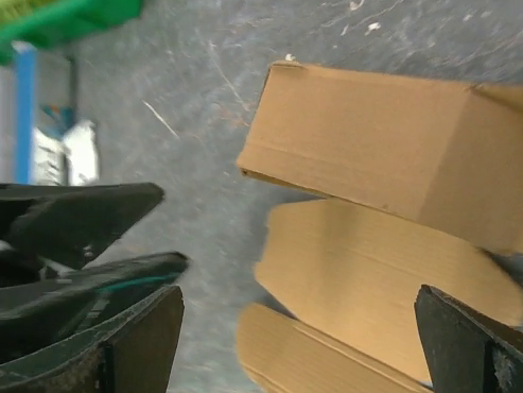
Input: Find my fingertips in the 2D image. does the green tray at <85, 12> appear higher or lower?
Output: higher
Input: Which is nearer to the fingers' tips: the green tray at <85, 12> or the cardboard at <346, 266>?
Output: cardboard
